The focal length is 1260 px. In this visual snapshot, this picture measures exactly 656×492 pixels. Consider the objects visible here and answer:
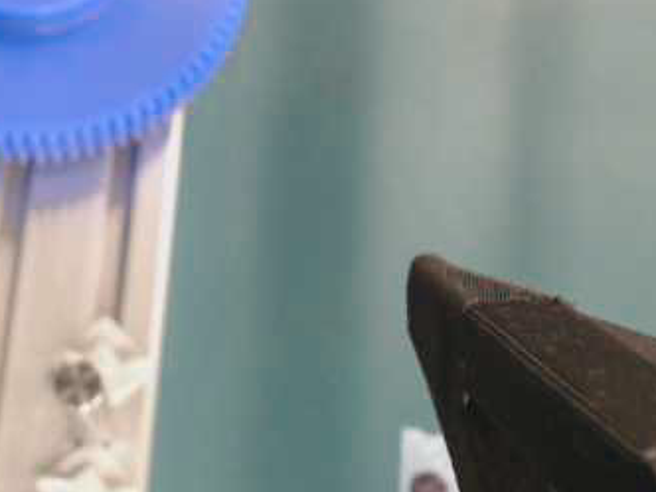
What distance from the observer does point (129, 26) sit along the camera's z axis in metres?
0.337

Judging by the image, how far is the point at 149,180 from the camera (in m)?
0.360

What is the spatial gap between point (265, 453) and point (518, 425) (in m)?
0.244

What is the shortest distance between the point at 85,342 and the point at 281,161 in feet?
0.305

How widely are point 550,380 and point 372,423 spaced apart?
258 mm

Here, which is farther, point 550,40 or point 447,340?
point 550,40

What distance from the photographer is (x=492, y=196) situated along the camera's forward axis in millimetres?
400

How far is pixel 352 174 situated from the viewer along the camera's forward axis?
1.302 feet

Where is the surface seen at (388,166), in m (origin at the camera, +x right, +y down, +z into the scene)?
(0.019, -0.025, 0.399)

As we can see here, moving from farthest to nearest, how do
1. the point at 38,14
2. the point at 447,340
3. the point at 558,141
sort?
the point at 558,141
the point at 38,14
the point at 447,340

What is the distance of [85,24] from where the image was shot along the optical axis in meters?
0.334

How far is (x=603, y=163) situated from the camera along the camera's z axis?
408 mm

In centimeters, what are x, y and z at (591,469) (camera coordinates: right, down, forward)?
(2.1, 1.8, 10.3)

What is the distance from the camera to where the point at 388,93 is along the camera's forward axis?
1.337ft

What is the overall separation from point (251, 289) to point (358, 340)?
0.116 ft

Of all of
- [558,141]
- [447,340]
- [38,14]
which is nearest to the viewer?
[447,340]

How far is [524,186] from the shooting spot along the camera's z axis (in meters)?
0.402

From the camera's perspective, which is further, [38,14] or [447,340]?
[38,14]

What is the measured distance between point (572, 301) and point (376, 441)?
76 mm

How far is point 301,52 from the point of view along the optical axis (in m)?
0.409

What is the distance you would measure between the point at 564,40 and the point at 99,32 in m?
0.164

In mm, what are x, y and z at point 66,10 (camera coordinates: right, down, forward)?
(-68, -62, 325)
